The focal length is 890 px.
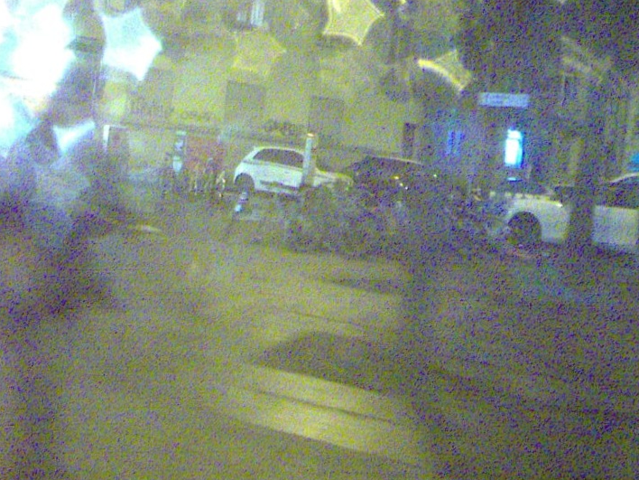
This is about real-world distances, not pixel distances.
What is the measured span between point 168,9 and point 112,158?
24.0 metres

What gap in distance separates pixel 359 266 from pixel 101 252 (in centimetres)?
865

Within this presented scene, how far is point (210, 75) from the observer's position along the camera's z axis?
29.0m

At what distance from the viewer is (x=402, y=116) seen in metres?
36.1

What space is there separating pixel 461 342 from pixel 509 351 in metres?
0.36

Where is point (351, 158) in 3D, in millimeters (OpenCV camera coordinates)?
(1155, -3021, 34280)

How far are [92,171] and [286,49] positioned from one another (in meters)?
28.5

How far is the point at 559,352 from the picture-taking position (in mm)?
7345

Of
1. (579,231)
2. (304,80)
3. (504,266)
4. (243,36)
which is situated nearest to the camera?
(504,266)

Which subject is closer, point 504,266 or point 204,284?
point 204,284

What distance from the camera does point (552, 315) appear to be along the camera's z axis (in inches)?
368

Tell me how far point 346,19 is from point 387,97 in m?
3.65

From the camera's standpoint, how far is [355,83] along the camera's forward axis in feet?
111

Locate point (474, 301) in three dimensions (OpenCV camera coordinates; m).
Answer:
(1.59, 0.60, 9.71)

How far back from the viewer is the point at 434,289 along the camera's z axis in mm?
5744

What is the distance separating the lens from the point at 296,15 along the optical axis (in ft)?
103

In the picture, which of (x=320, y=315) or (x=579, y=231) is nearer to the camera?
(x=320, y=315)

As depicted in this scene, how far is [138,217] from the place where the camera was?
3553mm

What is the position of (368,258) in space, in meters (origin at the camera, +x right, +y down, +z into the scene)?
(0.70, 0.24, 13.46)

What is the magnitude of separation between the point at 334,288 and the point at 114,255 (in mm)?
5818

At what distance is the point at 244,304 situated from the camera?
7824 millimetres

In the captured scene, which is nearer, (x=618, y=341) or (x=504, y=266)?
(x=618, y=341)

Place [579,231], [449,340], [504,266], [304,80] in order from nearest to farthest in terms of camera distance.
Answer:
[449,340], [504,266], [579,231], [304,80]
